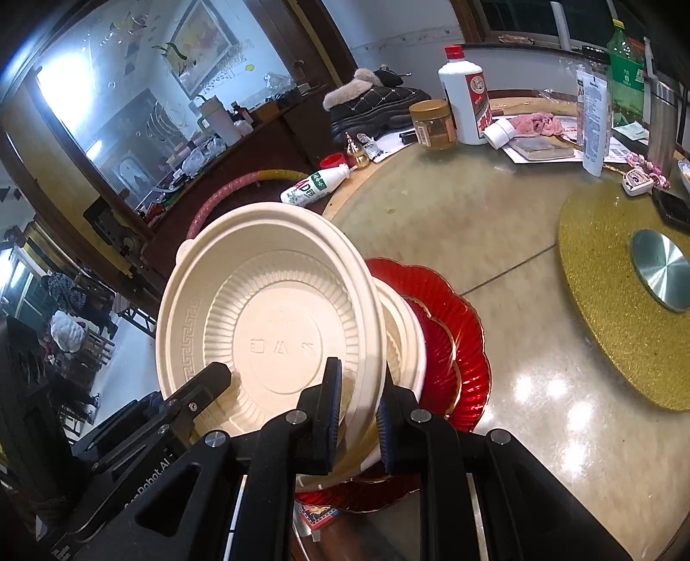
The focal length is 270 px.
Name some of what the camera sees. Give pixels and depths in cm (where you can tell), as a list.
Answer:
- round table [496,225]: 30.2 cm
- tall white bottle [466,99]: 31.2 cm
- shiny metal disc [662,270]
- small white milk bottle [313,188]: 46.9 cm
- brown jar [432,124]: 36.0 cm

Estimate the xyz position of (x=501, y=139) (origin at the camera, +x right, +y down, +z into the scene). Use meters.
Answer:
(0.243, -0.257, 0.326)

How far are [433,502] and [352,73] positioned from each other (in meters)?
1.861

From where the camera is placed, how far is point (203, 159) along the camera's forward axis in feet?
2.974

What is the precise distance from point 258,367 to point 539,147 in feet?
1.555

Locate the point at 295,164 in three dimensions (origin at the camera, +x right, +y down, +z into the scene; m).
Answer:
(-0.287, -0.672, 1.209)

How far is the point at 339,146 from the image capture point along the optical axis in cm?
53.0

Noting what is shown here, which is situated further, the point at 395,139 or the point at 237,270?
the point at 395,139

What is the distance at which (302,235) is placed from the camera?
12.7 cm

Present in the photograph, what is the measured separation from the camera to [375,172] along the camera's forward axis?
46.8 cm

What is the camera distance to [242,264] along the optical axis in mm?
159

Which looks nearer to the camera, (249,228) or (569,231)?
(249,228)

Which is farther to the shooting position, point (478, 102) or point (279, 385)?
point (478, 102)

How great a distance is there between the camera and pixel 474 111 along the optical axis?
324mm

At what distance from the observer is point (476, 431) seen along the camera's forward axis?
7.59 inches

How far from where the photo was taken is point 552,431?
0.160m

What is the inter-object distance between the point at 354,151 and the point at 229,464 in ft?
1.827

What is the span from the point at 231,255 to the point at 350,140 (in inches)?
17.48
